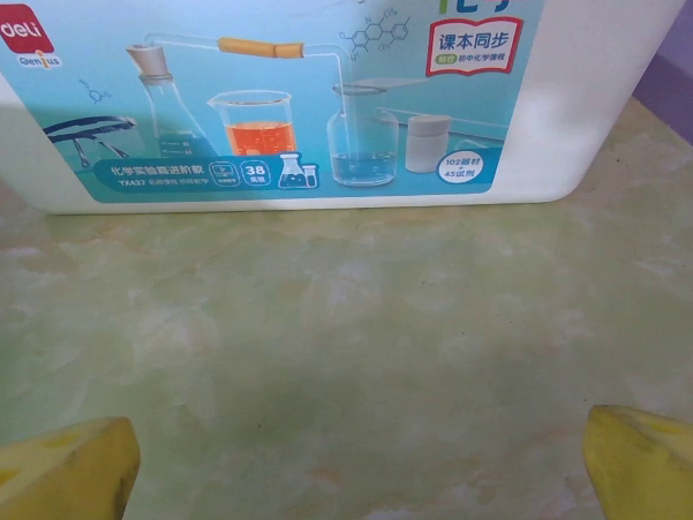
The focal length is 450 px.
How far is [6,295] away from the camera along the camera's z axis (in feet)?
0.65

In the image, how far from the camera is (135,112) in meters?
0.17

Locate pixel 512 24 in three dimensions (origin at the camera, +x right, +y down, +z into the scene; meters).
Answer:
(0.052, -0.074, 0.139)

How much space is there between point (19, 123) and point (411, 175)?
0.519 feet

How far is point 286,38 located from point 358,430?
5.19 inches

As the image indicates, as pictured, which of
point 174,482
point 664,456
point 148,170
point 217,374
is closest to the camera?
point 664,456

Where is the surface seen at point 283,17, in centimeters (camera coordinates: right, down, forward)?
(-2.0, -7.5, 13.8)

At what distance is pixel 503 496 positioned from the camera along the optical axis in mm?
137

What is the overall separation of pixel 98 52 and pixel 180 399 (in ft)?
0.40

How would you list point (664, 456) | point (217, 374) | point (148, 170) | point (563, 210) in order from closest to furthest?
point (664, 456) < point (217, 374) < point (148, 170) < point (563, 210)

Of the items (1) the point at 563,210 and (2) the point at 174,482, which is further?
(1) the point at 563,210

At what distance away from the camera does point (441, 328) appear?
17.6cm

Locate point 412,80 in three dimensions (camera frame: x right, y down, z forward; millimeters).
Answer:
(23, -63, 156)

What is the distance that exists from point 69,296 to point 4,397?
0.05 m

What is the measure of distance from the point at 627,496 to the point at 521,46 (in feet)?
0.43

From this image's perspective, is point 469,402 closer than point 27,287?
Yes

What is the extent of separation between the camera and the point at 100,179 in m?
0.20

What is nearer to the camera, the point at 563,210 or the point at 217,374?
the point at 217,374

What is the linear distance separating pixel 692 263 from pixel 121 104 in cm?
24.0

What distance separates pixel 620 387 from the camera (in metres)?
0.16

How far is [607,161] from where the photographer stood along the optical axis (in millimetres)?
235

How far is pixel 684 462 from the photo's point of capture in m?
0.07

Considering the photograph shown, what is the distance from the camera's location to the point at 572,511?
134mm
